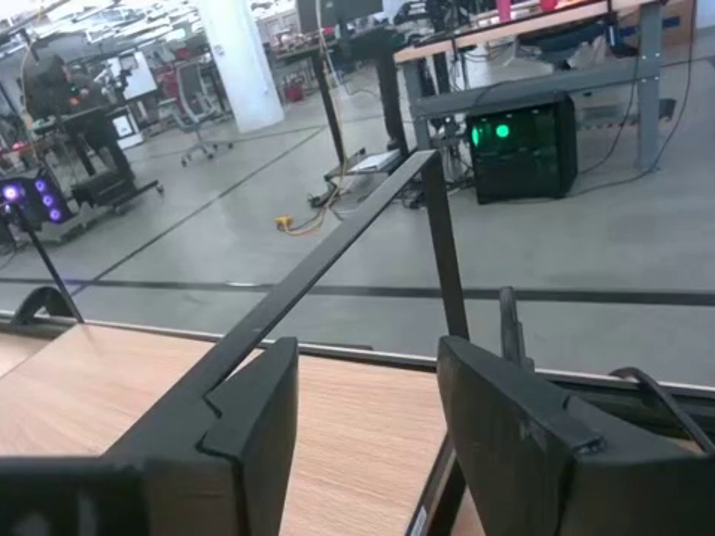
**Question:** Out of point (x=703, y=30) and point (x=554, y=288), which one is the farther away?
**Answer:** point (x=703, y=30)

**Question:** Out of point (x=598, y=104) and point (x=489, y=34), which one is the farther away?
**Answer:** point (x=598, y=104)

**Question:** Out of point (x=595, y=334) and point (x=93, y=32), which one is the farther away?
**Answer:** point (x=93, y=32)

